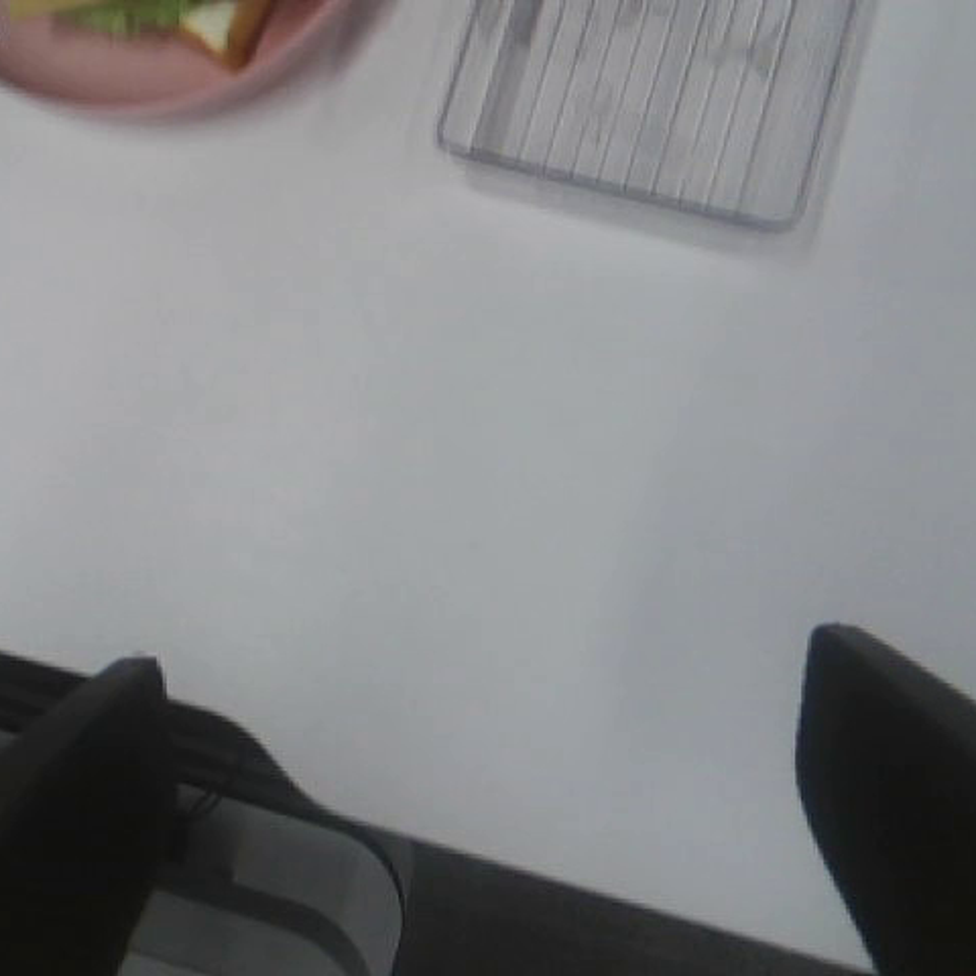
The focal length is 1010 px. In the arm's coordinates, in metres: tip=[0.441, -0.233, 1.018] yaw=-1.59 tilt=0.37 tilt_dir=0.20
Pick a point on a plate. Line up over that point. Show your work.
Plate: at (137, 76)
Where the gripper would land: (505, 528)
Error right in the image ≈ -0.149 m
Error up in the image ≈ 0.178 m
Image right, in the arm's axes = (cos(yaw), sin(yaw)) = (cos(-1.59), sin(-1.59)) = (-0.019, -1.000)
Image up, in the arm's axes = (-sin(yaw), cos(yaw)) = (1.000, -0.019)
Move = error right · image right + error up · image up = -0.149 · (-0.019, -1.000) + 0.178 · (1.000, -0.019) = (0.181, 0.146) m
Target = tip + move = (0.441, -0.233) + (0.181, 0.146) = (0.622, -0.087) m
Length of the move = √(0.181² + 0.146²) = 0.233 m
Lined up already (within 0.02 m)? 0.233 ≥ 0.02, so no
